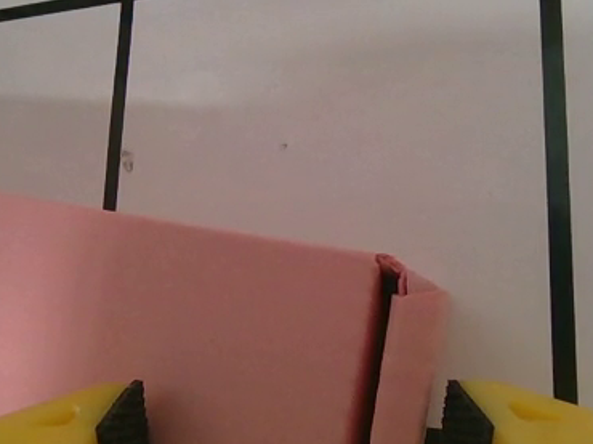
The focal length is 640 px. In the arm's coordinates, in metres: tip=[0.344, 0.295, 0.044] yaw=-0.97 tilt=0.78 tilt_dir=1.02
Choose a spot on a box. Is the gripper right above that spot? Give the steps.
Box: at (88, 289)
Spot straight below the gripper: (294, 416)
Error right in the picture ≈ -0.033 m
Error up in the picture ≈ 0.019 m
Picture right, in the arm's axes = (cos(yaw), sin(yaw)) = (cos(-0.97), sin(-0.97)) = (0.565, -0.825)
Picture up, in the arm's axes = (-sin(yaw), cos(yaw)) = (0.825, 0.565)
Move = error right × picture right + error up × picture up = -0.033 × (0.565, -0.825) + 0.019 × (0.825, 0.565) = (-0.003, 0.038) m
New position = tip + move = (0.344, 0.295) + (-0.003, 0.038) = (0.341, 0.333) m
Length of the move = √((-0.003)² + 0.038²) = 0.038 m
Lined up (within 0.02 m)? 0.038 ≥ 0.02, so no
